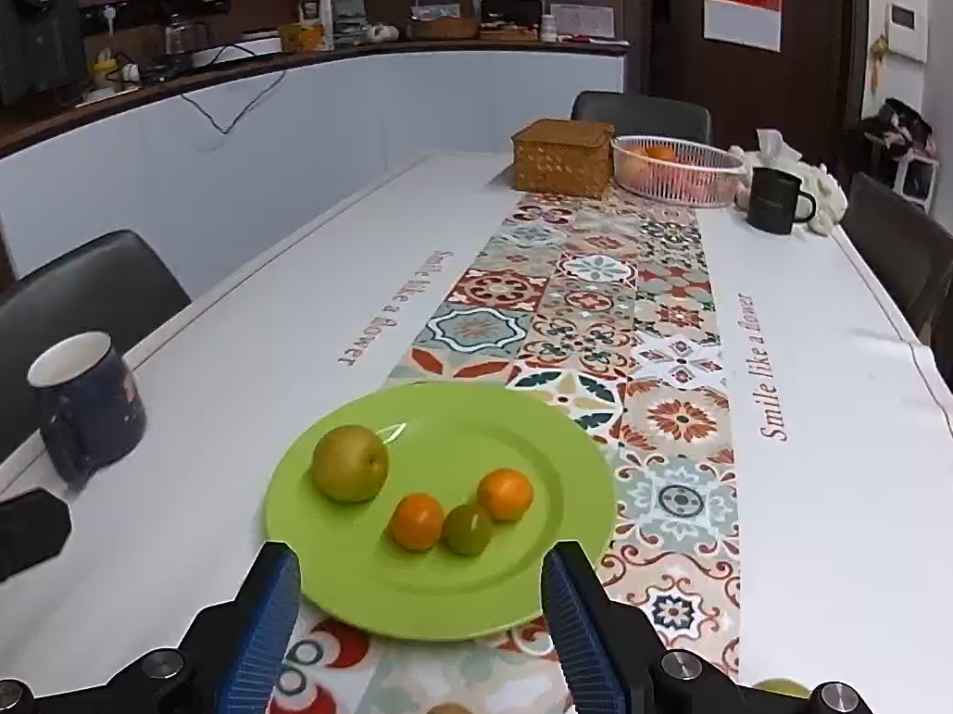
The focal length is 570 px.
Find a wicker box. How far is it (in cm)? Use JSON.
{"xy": [563, 160], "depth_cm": 86.7}
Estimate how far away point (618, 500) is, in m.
0.360
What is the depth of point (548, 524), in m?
0.337
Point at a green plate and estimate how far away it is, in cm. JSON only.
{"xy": [506, 598], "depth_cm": 28.9}
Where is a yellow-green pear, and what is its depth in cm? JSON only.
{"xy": [350, 464], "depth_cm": 34.3}
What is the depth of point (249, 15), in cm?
169.1
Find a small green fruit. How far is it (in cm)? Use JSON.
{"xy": [469, 529], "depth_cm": 31.7}
